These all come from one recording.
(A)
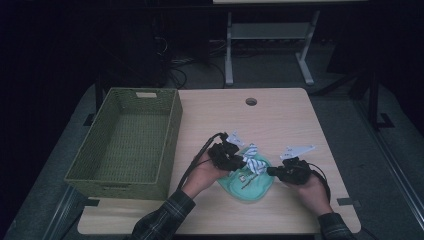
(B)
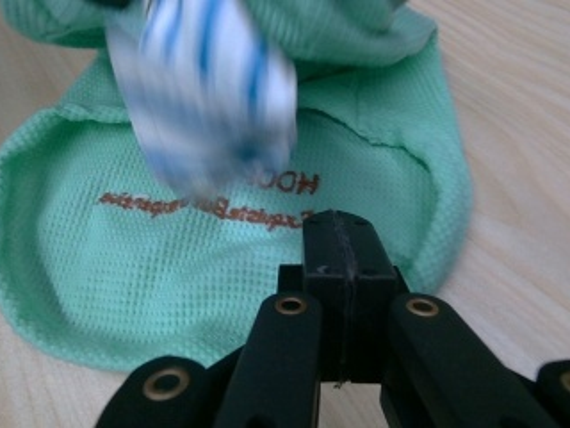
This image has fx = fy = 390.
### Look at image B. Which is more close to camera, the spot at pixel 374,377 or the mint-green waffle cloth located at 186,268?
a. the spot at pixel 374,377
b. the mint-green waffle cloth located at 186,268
a. the spot at pixel 374,377

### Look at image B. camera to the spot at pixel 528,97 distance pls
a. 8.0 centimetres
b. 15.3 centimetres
b. 15.3 centimetres

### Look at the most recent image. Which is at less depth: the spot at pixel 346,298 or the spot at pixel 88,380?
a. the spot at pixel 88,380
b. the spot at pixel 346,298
b. the spot at pixel 346,298

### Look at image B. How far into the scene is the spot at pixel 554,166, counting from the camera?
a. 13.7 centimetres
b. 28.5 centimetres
a. 13.7 centimetres

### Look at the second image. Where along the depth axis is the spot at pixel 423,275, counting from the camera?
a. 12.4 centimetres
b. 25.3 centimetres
a. 12.4 centimetres

